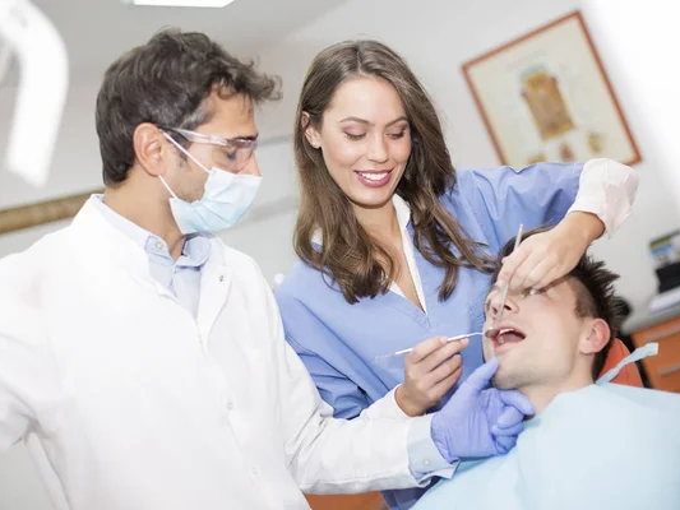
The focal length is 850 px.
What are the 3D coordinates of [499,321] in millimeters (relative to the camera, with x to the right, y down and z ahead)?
(337, 141, 1802)

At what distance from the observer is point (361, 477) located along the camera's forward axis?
5.42ft

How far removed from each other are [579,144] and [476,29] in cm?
82

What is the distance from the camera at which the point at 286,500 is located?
1.57m

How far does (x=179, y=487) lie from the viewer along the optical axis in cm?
147

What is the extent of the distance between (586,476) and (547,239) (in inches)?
17.7

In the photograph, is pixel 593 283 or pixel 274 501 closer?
pixel 274 501

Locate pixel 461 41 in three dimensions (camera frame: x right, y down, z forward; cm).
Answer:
(65, -114, 454)

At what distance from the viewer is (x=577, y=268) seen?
6.35 feet

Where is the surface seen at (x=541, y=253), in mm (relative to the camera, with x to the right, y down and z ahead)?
(388, -4, 1643)

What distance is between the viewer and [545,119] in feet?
14.3

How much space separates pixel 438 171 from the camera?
199 centimetres

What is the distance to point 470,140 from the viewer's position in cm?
461

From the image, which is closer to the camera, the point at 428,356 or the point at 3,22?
the point at 3,22

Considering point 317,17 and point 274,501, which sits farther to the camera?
point 317,17

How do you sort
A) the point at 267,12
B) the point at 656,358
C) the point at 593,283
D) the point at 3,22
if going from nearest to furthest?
1. the point at 3,22
2. the point at 593,283
3. the point at 656,358
4. the point at 267,12

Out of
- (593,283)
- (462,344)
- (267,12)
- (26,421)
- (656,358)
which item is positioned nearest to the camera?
(26,421)

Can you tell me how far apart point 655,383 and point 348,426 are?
241 cm

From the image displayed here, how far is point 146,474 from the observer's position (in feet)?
4.76

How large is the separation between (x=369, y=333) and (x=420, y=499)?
1.19ft

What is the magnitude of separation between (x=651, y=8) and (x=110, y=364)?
42.0 inches

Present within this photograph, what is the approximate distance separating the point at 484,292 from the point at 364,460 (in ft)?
1.65

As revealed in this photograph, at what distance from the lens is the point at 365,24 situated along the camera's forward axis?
4785 mm
